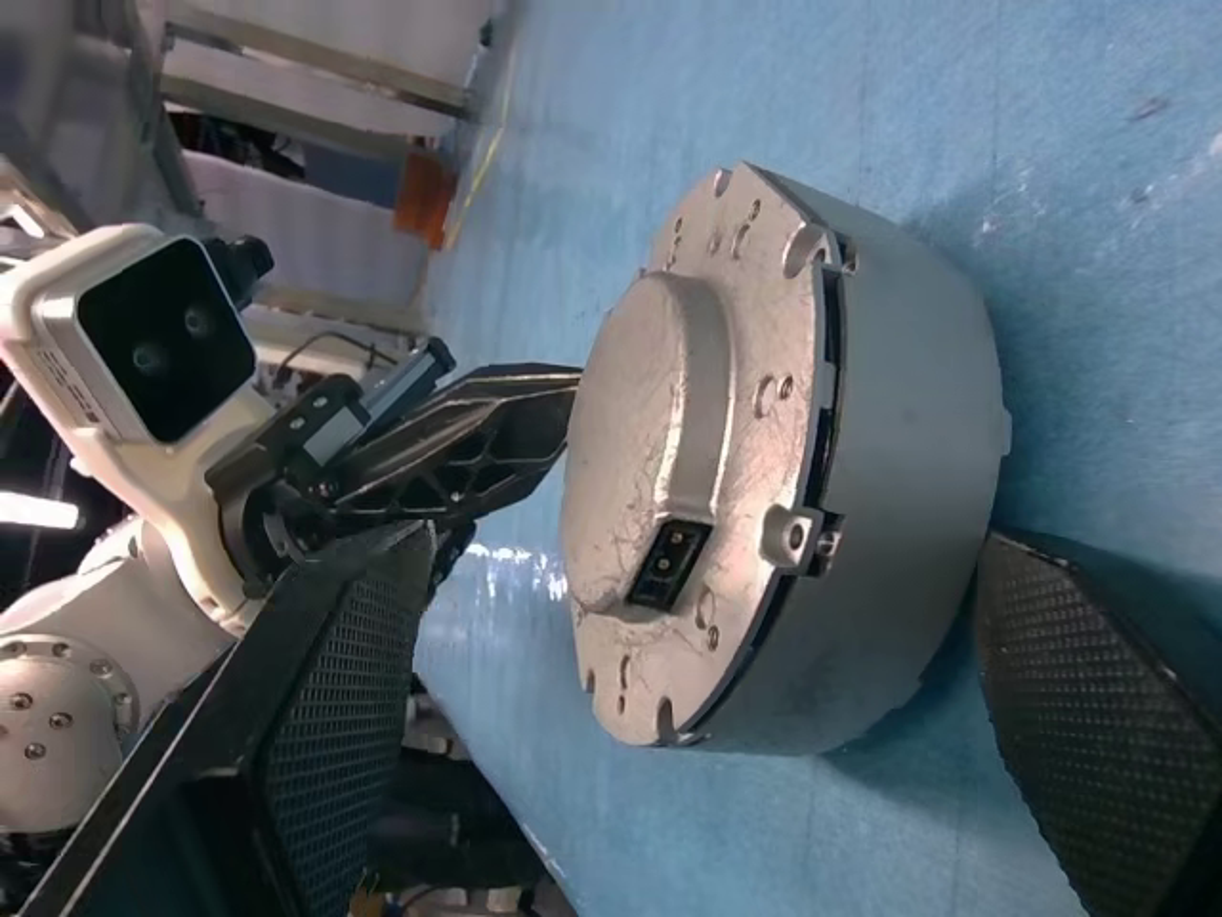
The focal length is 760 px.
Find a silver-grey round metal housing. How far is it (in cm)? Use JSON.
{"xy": [791, 421], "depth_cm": 8.6}
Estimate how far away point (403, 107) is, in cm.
95.6
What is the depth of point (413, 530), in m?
0.10
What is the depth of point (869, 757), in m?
0.12
